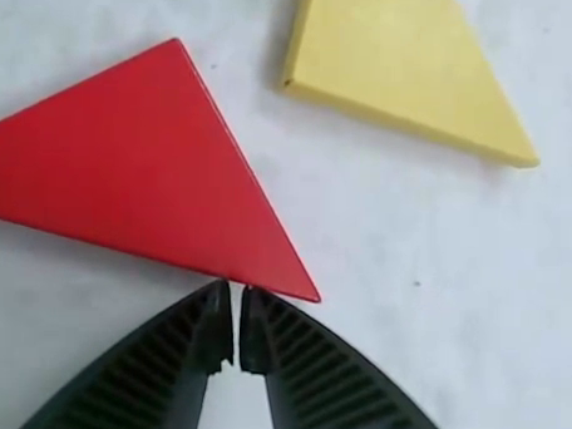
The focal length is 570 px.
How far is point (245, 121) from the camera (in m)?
0.140
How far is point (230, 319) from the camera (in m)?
0.124
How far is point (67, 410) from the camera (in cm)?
9.1
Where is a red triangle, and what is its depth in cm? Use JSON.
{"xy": [116, 183], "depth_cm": 12.4}
